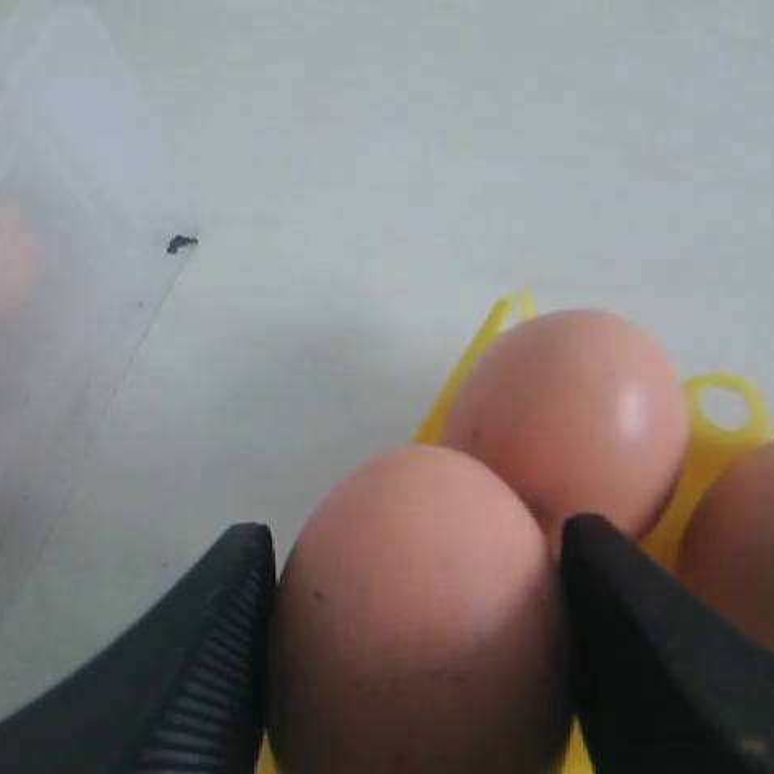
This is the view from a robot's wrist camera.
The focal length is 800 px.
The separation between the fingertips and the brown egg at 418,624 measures 2.9 cm.
